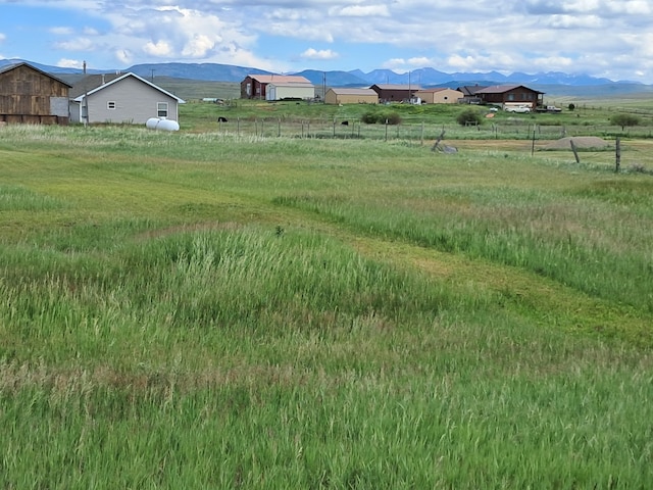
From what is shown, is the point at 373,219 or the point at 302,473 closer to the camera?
the point at 302,473

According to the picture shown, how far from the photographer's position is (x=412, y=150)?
139 feet

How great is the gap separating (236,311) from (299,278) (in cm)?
131

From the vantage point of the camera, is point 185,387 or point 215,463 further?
point 185,387

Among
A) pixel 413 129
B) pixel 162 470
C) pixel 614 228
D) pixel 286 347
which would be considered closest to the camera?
pixel 162 470

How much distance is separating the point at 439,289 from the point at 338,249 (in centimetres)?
168

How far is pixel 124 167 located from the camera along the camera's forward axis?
28.7 meters

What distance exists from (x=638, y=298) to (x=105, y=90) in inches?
2371

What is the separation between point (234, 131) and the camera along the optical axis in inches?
2623

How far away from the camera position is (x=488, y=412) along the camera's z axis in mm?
5250

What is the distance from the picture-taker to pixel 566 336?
8.66 meters

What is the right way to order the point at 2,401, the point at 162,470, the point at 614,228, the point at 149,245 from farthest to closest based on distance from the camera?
the point at 614,228 → the point at 149,245 → the point at 2,401 → the point at 162,470

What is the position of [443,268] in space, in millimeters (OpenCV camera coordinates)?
(1802, 370, 12062)

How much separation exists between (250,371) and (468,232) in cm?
878

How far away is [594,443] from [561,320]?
5.03 meters

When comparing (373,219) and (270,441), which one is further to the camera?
(373,219)

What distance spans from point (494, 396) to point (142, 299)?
15.6 feet

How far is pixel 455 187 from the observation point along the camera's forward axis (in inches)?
890

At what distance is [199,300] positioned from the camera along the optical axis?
8938 mm

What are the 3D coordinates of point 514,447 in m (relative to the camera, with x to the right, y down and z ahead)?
(1.10, 1.18, 4.55)

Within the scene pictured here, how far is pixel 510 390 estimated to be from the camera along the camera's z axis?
5.91 m

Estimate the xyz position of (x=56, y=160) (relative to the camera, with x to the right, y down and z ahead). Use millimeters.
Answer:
(-10558, -3293, 30594)

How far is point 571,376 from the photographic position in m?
6.56
